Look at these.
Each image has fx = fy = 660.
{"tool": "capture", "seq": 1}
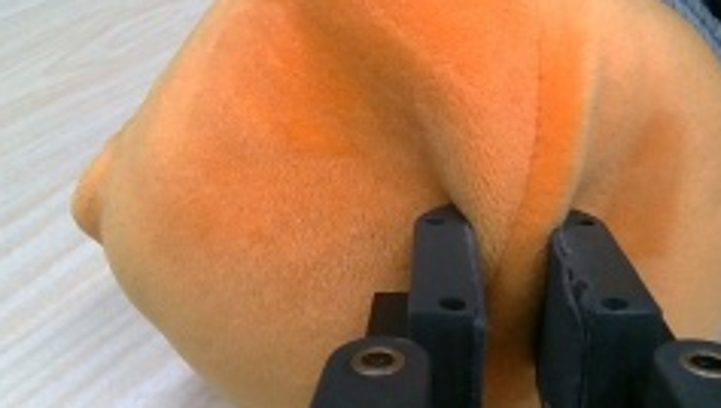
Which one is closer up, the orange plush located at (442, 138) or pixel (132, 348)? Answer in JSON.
{"answer": "orange plush located at (442, 138)"}
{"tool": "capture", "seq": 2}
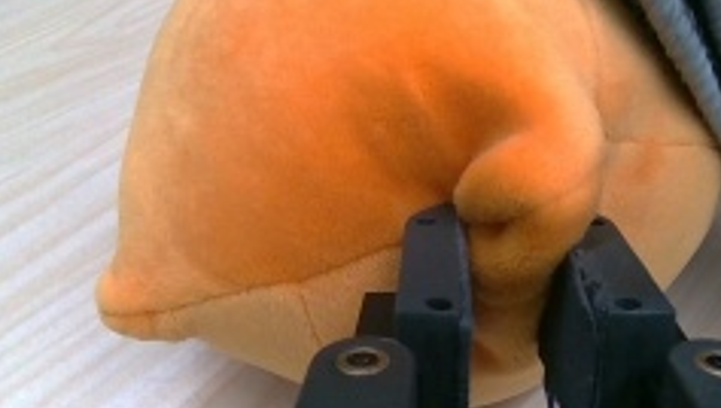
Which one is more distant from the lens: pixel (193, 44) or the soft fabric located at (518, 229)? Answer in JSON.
{"answer": "pixel (193, 44)"}
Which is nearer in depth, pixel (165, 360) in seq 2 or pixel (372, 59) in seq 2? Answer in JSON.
{"answer": "pixel (372, 59) in seq 2"}
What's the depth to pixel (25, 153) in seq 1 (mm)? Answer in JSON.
{"answer_mm": 249}
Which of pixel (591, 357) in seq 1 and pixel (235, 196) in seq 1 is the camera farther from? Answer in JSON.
{"answer": "pixel (235, 196) in seq 1"}
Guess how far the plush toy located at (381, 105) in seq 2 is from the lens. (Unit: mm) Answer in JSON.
{"answer_mm": 95}
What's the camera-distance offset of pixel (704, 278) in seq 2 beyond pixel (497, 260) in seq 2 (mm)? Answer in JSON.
{"answer_mm": 104}
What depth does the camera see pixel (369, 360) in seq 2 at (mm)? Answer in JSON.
{"answer_mm": 72}
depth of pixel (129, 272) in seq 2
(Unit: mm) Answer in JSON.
{"answer_mm": 127}
